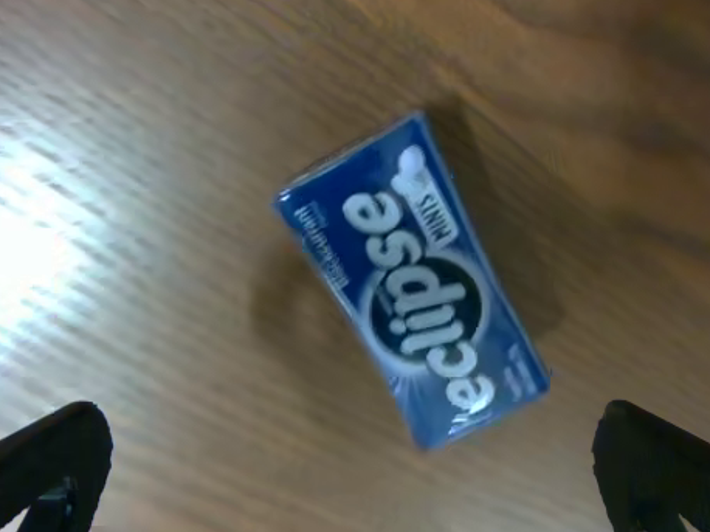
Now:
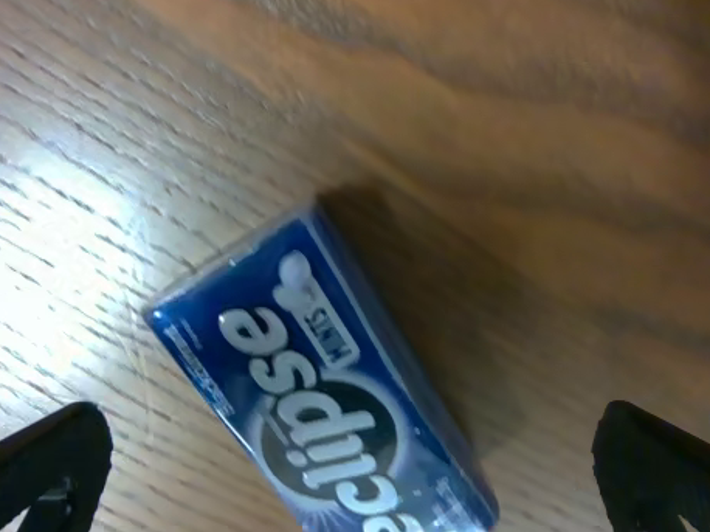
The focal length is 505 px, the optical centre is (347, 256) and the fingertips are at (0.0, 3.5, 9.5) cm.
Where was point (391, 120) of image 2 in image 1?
[472, 48]
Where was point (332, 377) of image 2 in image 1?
[434, 254]
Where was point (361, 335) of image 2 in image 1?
[458, 219]
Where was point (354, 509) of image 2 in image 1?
[440, 373]
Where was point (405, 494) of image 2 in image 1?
[483, 358]
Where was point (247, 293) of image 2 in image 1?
[369, 180]
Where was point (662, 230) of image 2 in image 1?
[677, 152]
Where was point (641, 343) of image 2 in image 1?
[658, 249]
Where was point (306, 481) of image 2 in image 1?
[402, 348]
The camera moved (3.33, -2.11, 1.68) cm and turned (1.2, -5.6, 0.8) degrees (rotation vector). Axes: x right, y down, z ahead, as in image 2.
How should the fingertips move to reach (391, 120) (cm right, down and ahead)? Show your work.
In image 1: (472, 48)
Lens distortion: small
Corrected for the turn = (472, 48) rotated by (-1.2, 5.6, -0.8) degrees = (522, 52)
Parallax in x = 522 - 391 = 131 px
Pixels from centre = 522 - 347 = 175 px
Depth = (focal length * move right - pixels from centre * move ahead) / parallax = (505 * 3.33 - 175 * 1.68) / 131 = (1681.65 - 294) / 131 = 1387.65 / 131 = 10.6 cm
Right of the camera = (x - centre x) * depth / focal length = (391 - 347) * 10.6 / 505 = 0.9 cm
Down from the camera = (y - centre y) * depth / focal length = (120 - 256) * 10.6 / 505 = -2.9 cm
Offset = (right, down, depth) - fingertips = (0.9, -2.9, 10.6) - (0.0, 3.5, 9.5) = (0.9, -6.4, 1.1) cm
Between the fingers? no
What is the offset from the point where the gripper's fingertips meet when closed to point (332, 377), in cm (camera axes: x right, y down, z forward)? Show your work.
In image 1: (434, 254)
Lens distortion: small
Corrected for the turn = (434, 254) rotated by (-1.2, 5.6, -0.8) degrees = (486, 263)
Parallax in x = 486 - 332 = 154 px
Pixels from centre = 486 - 347 = 139 px
Depth = (focal length * move right - pixels from centre * move ahead) / parallax = (505 * 3.33 - 139 * 1.68) / 154 = (1681.65 - 233.52) / 154 = 1448.13 / 154 = 9.4 cm
Right of the camera = (x - centre x) * depth / focal length = (332 - 347) * 9.4 / 505 = -0.3 cm
Down from the camera = (y - centre y) * depth / focal length = (377 - 256) * 9.4 / 505 = 2.3 cm
Offset = (right, down, depth) - fingertips = (-0.3, 2.3, 9.4) - (0.0, 3.5, 9.5) = (-0.3, -1.2, -0.1) cm
Between the fingers? maybe
